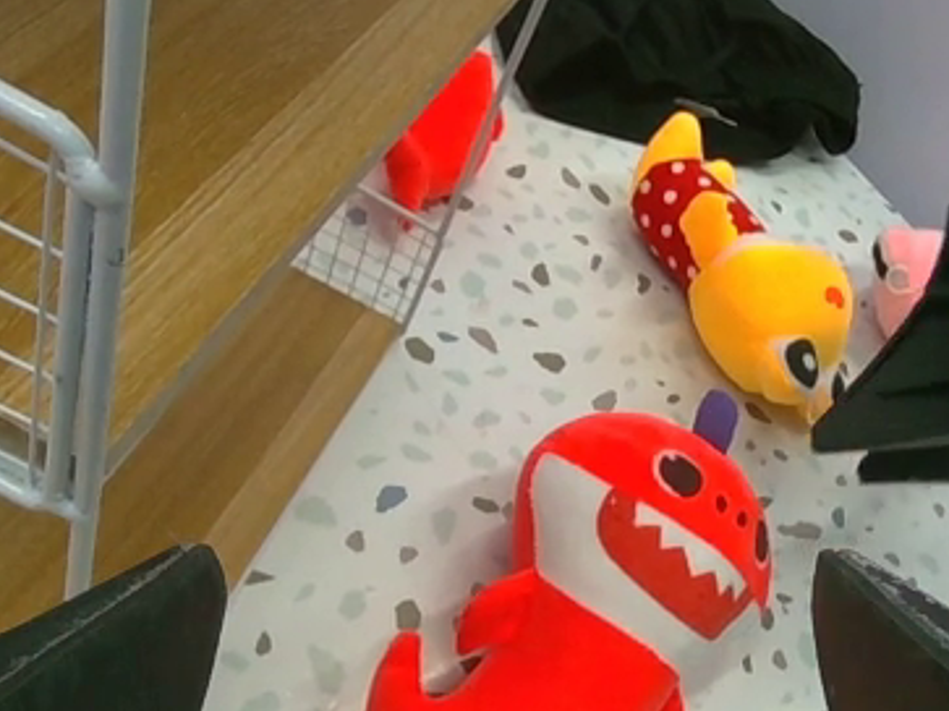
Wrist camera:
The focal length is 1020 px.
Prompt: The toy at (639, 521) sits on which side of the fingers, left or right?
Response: right

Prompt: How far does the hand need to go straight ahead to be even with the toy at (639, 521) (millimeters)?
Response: 160

